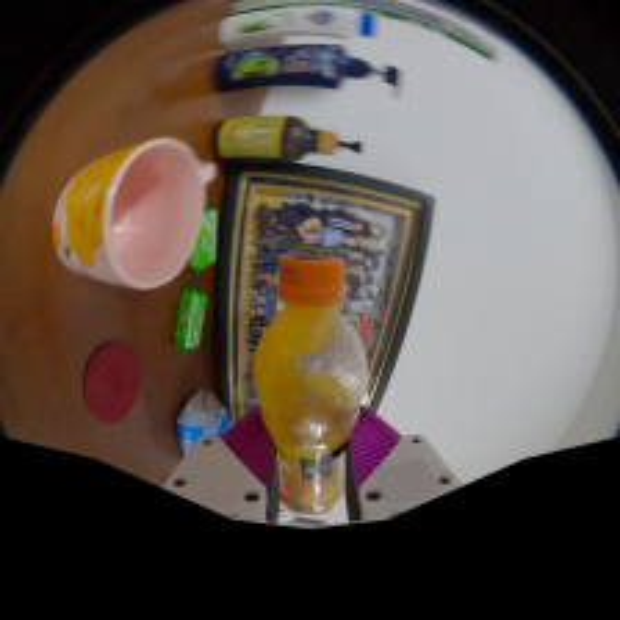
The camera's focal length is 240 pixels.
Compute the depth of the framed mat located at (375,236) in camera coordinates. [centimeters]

39.6

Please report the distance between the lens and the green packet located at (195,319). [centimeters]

31.2

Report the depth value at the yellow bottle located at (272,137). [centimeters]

25.0

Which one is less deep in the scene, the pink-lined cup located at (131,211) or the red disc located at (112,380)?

pink-lined cup

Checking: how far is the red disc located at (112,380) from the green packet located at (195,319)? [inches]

6.2

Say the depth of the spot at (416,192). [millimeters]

341

